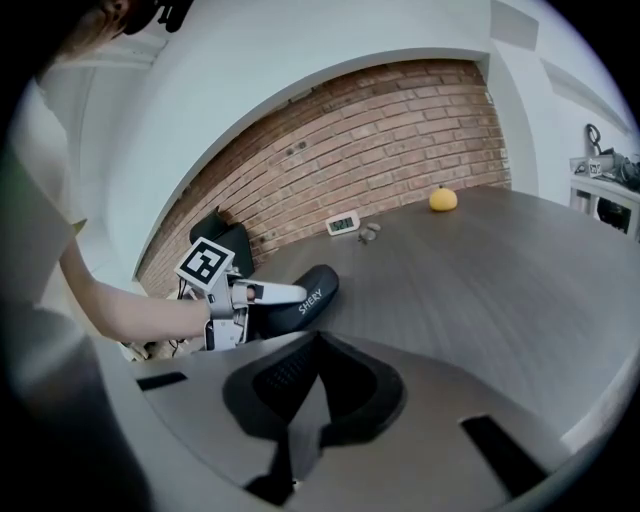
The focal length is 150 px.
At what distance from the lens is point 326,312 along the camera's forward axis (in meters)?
0.264

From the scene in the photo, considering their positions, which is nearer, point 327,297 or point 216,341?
point 216,341

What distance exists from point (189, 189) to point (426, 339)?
1417 millimetres

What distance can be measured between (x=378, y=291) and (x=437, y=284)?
0.101 metres

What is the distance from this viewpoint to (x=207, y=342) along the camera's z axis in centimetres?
15.8

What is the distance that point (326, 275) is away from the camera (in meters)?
0.268

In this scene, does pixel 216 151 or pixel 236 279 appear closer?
pixel 236 279

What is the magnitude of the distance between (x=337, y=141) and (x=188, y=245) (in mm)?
1422

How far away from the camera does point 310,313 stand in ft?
0.743

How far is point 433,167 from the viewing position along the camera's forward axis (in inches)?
21.53

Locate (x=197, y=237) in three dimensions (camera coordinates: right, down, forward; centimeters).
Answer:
(-81.0, -12.0, 80.4)

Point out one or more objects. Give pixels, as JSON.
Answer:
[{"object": "black glasses case", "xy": [306, 293]}]

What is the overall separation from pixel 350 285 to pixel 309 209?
1.842ft

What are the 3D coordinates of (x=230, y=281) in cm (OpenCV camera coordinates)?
(-13.0, 3.6, 19.1)

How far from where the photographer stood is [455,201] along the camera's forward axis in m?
0.399

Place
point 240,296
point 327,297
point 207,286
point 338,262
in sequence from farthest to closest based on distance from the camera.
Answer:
point 338,262 → point 327,297 → point 240,296 → point 207,286

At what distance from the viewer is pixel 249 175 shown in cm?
72.9

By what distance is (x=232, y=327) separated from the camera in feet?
0.569
